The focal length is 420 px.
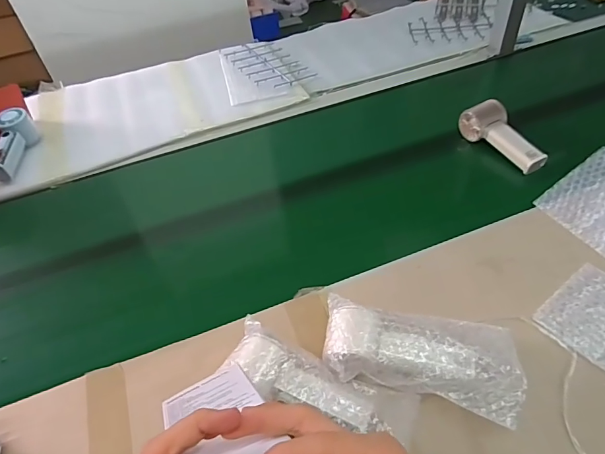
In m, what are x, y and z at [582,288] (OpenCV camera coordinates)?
(0.340, 0.074, 0.511)

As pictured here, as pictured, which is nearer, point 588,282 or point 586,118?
point 588,282

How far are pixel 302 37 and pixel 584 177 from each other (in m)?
0.707

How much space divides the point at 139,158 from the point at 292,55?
428 millimetres

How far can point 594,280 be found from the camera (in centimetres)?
51.6

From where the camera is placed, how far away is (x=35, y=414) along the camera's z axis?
469mm

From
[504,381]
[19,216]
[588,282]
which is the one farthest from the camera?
[19,216]

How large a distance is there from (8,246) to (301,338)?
0.626m

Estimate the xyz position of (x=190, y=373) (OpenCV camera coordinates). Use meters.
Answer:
(-0.128, 0.168, 0.480)

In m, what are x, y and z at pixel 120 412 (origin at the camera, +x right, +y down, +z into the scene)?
(-0.202, 0.206, 0.466)

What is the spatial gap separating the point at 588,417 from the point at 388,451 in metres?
0.303

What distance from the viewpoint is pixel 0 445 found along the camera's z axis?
44.2 cm

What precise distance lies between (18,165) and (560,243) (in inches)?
35.18

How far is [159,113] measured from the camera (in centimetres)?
84.3

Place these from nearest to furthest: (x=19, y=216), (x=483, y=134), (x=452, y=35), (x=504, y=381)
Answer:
(x=504, y=381) → (x=483, y=134) → (x=19, y=216) → (x=452, y=35)

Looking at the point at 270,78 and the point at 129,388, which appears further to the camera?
the point at 270,78

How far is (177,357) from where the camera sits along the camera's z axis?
0.488 m

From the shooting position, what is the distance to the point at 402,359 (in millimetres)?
421

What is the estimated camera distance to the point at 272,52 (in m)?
0.973

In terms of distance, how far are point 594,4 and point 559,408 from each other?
1071 millimetres

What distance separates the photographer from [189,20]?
3.975 feet

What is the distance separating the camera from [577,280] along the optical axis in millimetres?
521
